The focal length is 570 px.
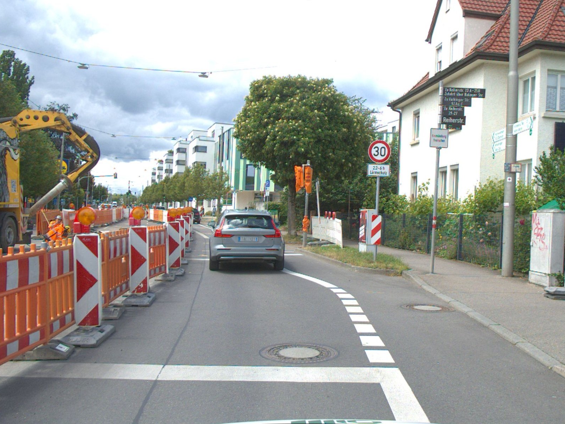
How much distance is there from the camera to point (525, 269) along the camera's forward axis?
13.1 metres

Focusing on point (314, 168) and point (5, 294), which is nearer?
point (5, 294)

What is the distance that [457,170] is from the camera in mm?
25148

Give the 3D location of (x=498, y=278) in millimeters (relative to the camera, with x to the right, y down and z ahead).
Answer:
(4739, 1395, 12353)

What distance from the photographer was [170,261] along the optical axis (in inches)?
534

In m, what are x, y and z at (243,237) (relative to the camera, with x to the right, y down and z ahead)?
(-0.89, 0.55, 13.12)

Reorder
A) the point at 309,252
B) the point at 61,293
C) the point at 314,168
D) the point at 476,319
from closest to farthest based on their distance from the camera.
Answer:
the point at 61,293 < the point at 476,319 < the point at 309,252 < the point at 314,168

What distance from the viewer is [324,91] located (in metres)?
24.7

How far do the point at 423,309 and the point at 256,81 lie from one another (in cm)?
1918

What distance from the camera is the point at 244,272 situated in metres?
13.8

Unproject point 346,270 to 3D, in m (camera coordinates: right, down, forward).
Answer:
(1.64, 1.43, 14.67)

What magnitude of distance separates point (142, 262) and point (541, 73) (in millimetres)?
17348

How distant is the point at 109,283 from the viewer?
8.13 m

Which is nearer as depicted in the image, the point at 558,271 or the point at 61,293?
the point at 61,293

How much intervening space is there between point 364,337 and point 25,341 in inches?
144

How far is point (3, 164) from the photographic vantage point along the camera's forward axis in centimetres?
1696

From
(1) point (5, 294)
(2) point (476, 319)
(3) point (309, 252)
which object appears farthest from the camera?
(3) point (309, 252)

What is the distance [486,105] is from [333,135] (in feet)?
20.8

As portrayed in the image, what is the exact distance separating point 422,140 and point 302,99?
7.43m

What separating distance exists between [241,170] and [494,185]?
2143 inches

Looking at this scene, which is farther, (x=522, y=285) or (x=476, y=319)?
(x=522, y=285)

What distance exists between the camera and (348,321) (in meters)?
7.86

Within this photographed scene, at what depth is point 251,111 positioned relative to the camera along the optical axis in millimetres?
25552
